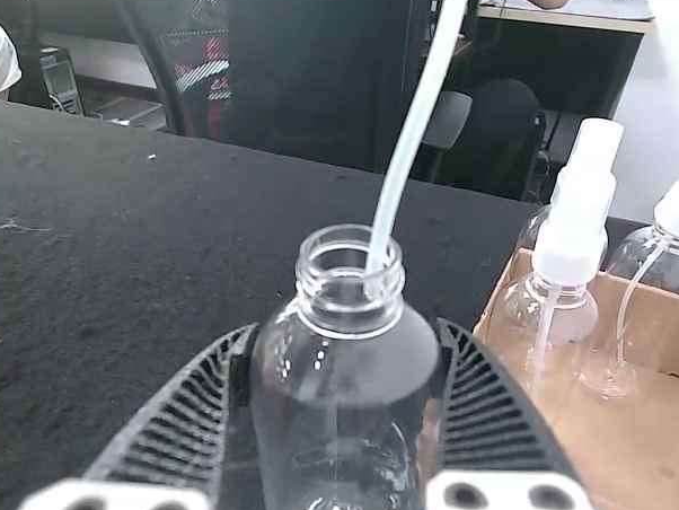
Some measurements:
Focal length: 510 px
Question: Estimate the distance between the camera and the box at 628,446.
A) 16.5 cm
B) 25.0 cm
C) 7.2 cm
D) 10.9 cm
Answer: B)

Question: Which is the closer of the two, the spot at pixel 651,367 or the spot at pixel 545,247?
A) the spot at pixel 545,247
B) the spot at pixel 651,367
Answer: A)

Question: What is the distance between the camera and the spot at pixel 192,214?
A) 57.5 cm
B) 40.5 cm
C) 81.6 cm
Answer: B)

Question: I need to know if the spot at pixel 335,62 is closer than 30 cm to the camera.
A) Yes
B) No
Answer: B)

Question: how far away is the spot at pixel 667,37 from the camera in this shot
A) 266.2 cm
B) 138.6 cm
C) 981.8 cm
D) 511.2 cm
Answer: B)

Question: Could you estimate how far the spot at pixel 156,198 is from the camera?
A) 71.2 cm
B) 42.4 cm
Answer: B)

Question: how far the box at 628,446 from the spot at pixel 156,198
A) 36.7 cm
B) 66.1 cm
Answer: A)

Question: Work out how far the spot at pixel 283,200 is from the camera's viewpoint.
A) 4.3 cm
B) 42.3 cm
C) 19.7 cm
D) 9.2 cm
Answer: B)

